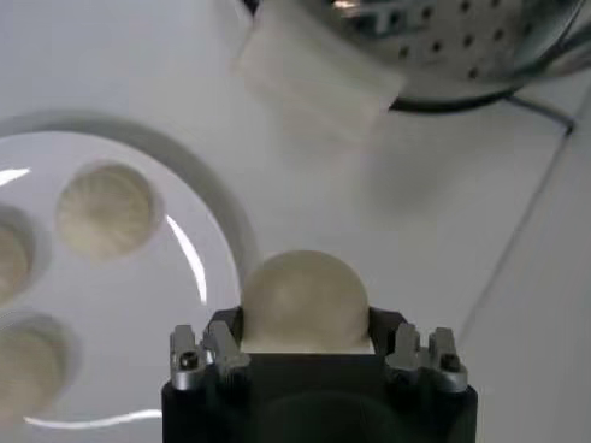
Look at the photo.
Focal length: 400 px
Question: Distance of the spot at pixel [72, 232] relative to the spot at pixel [390, 225] in centimeters? Number only.
Answer: 34.2

Question: which one closer to camera, the spot at pixel [72, 232] or the spot at pixel [512, 137]?
Answer: spot at pixel [72, 232]

Question: What's the distance from my viewpoint to the spot at pixel [75, 64] in centimeters? Number only.
Answer: 37.6

Question: What's the camera depth reading for the spot at pixel [45, 297] in centimeters? Number only.
Answer: 38.9

Question: Say whether the spot at pixel [236, 201] is located less than 90 cm from the camera that shot this.
Answer: yes

Question: Determine whether the spot at pixel [390, 225] is positioned at a distance of less than 70 cm from the camera.
Answer: yes

